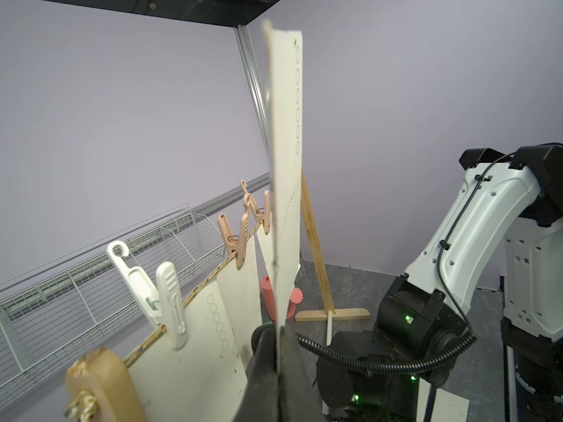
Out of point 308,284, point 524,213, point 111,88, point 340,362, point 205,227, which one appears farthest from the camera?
point 308,284

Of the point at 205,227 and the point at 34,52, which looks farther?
the point at 205,227

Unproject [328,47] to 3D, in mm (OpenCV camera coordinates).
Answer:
(145, -480, 744)

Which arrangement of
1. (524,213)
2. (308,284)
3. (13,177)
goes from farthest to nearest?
(308,284) > (13,177) > (524,213)

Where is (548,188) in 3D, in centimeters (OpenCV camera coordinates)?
(29.9, -2.4, 27.6)

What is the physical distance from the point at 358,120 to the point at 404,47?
204mm

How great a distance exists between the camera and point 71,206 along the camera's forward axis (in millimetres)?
536

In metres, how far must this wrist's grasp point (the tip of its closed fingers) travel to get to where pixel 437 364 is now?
0.226

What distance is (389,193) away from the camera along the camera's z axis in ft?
2.576

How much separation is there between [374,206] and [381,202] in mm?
27

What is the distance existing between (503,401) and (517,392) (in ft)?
0.100

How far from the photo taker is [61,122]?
0.525 m

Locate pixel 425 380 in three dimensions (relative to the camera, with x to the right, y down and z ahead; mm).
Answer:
(147, 162, 250)

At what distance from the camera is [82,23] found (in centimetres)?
55.3

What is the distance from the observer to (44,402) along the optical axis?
20.03 inches

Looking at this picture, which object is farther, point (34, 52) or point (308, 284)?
point (308, 284)

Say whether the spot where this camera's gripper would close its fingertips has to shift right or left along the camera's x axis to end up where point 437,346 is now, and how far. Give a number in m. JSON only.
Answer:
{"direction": "right", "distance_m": 0.162}

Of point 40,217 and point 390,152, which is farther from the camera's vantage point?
point 390,152

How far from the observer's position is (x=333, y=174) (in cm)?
87.9

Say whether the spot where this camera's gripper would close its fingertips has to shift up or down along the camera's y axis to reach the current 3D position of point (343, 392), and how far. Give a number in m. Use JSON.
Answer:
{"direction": "down", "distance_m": 0.115}

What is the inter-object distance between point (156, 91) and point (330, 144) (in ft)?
1.893

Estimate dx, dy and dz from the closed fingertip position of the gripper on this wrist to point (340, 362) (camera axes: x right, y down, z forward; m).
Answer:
(0.061, 0.090, 0.142)

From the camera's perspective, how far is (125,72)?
61.9 centimetres

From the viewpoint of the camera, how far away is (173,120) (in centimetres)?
71.1

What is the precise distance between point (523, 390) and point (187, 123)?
977 millimetres

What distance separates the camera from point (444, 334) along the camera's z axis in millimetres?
253

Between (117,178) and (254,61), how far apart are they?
0.650 metres
